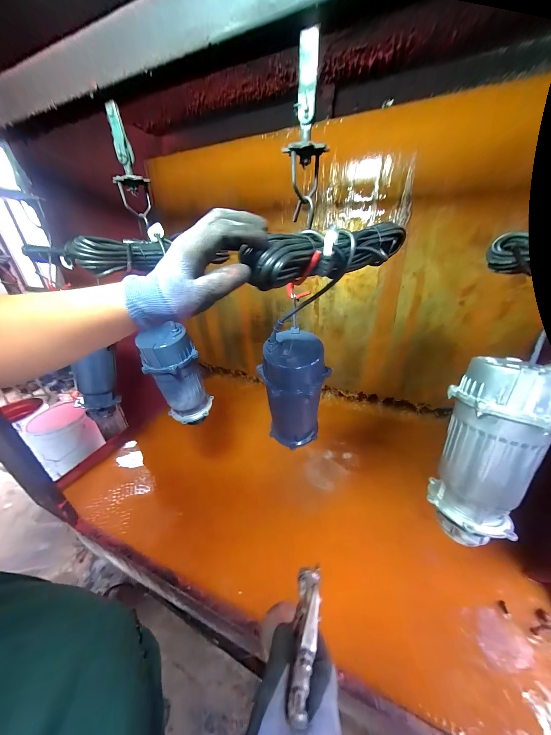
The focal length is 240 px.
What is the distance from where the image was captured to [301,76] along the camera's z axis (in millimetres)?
338

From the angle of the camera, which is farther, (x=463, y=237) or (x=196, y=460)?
(x=196, y=460)

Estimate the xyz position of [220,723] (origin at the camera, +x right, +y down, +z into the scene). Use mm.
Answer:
(-188, 1220, 820)

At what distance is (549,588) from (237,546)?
107.5cm

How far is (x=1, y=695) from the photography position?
0.574ft

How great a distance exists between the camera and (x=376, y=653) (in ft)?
2.393

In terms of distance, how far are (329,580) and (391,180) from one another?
159.0 centimetres

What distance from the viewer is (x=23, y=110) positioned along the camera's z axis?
0.505 m

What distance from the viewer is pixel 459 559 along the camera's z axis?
87.6 centimetres

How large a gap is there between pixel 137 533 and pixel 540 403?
1.353 meters

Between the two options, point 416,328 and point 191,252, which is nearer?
point 191,252

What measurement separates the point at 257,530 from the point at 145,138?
2.063 m

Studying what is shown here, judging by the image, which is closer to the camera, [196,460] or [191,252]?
[191,252]

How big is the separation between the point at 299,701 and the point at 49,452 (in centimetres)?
166.5

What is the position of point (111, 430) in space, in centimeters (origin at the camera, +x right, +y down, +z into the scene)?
(-110.8, 42.5, 161.3)

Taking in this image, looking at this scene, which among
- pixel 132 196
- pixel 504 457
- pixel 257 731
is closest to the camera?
pixel 257 731

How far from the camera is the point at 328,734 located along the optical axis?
210 mm

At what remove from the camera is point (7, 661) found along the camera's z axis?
189 millimetres

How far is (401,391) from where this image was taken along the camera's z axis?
131.9 centimetres

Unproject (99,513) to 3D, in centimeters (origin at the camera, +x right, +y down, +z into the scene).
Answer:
(-78.6, 65.0, 106.8)

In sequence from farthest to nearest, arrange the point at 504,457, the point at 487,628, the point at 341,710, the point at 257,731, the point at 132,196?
the point at 341,710, the point at 487,628, the point at 132,196, the point at 504,457, the point at 257,731

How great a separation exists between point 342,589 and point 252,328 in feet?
4.206

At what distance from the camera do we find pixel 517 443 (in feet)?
1.302
